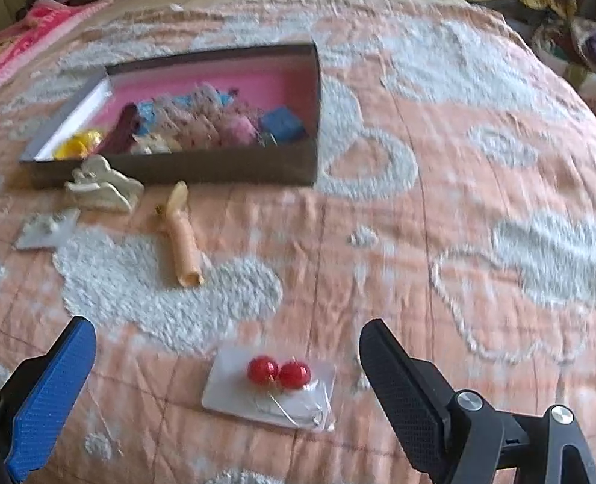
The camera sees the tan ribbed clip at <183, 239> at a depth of 25.8 cm.
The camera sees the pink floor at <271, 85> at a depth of 40.8 cm.
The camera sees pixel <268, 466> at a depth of 17.5 cm.
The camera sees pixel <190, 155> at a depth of 27.8 cm.
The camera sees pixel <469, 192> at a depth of 28.5 cm.
